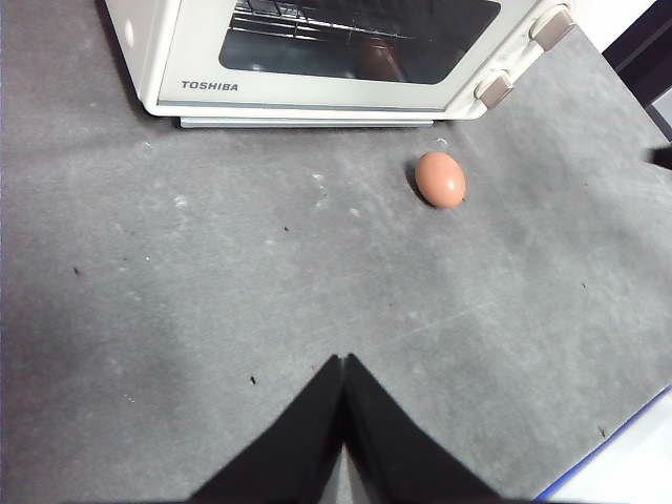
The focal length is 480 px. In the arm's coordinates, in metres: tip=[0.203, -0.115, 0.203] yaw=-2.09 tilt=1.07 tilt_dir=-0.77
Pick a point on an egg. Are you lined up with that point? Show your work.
Egg: at (439, 177)
Where the gripper would land if lowered straight down: (203, 502)
Gap right in the picture ~ 0.163 m
Gap up in the picture ~ 0.282 m
Picture right, in the arm's axes = (cos(yaw), sin(yaw)) = (cos(-2.09), sin(-2.09)) = (-0.496, -0.868)
Picture up, in the arm's axes = (-sin(yaw), cos(yaw)) = (0.868, -0.496)
Move = gap right * picture right + gap up * picture up = 0.163 * (-0.496, -0.868) + 0.282 * (0.868, -0.496) = (0.164, -0.281) m
Target = tip + move = (0.203, -0.115) + (0.164, -0.281) = (0.367, -0.396) m
Length of the move = sqrt(0.164**2 + (-0.281)**2) = 0.325 m
Lined up (within 0.02 m)? 0.325 >= 0.02, so no
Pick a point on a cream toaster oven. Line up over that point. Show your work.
Cream toaster oven: at (234, 63)
Where the gripper would land if lowered straight down: (203, 502)
Gap right in the picture ~ -0.043 m (measured in the arm's xy plane; from this camera angle, the point appears right of the landing spot)
Gap up in the picture ~ 0.251 m
Picture right, in the arm's axes = (cos(yaw), sin(yaw)) = (cos(-2.09), sin(-2.09)) = (-0.496, -0.868)
Picture up, in the arm's axes = (-sin(yaw), cos(yaw)) = (0.868, -0.496)
Move = gap right * picture right + gap up * picture up = -0.043 * (-0.496, -0.868) + 0.251 * (0.868, -0.496) = (0.239, -0.087) m
Target = tip + move = (0.203, -0.115) + (0.239, -0.087) = (0.442, -0.202) m
Length of the move = sqrt(0.239**2 + (-0.087)**2) = 0.254 m
Lined up to begin with (within 0.02 m)? 0.254 >= 0.02, so no
